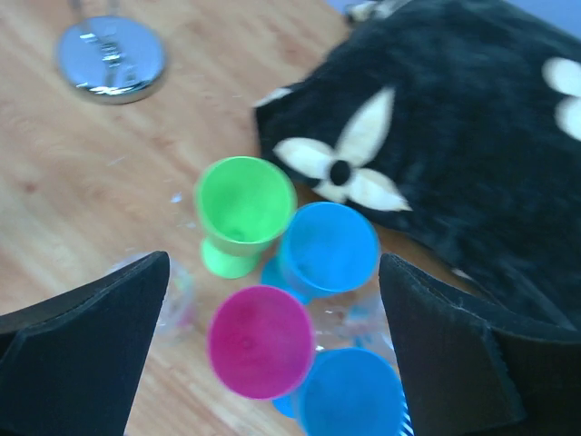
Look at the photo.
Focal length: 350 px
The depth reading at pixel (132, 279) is 11 cm.
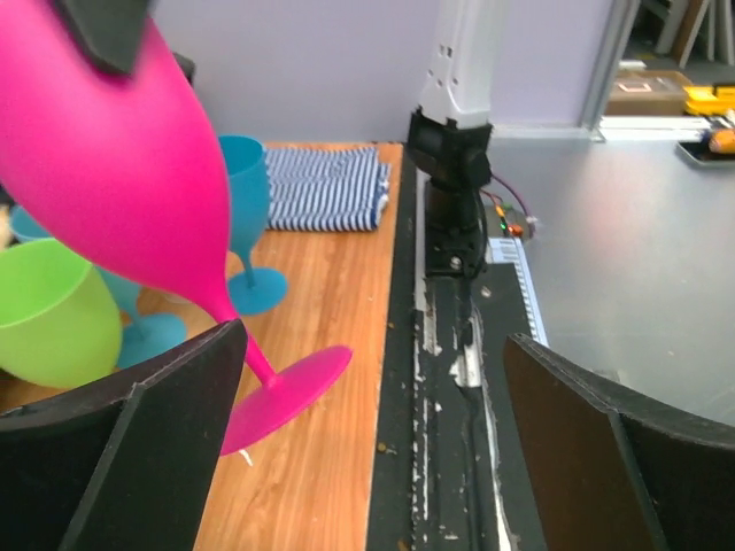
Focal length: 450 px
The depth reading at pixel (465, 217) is 54 cm.
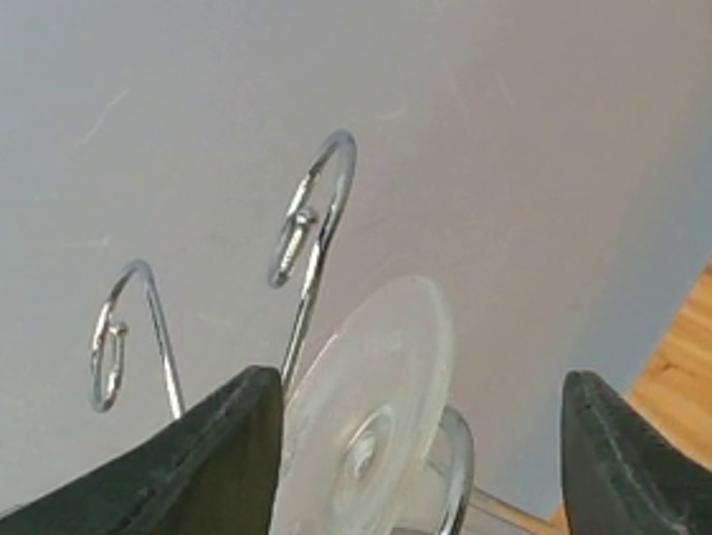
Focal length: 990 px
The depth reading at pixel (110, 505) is 9 cm.
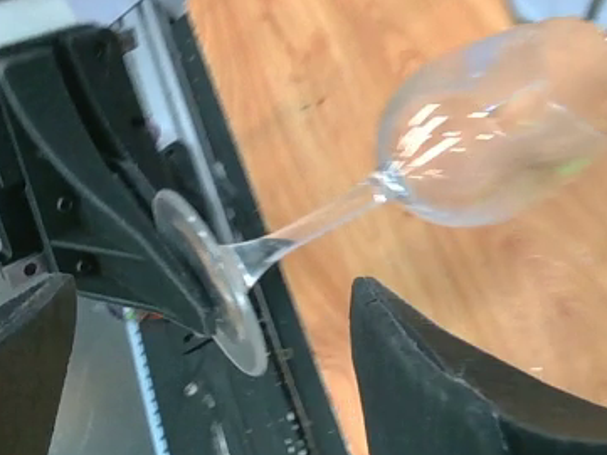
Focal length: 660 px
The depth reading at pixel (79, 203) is 25 cm.
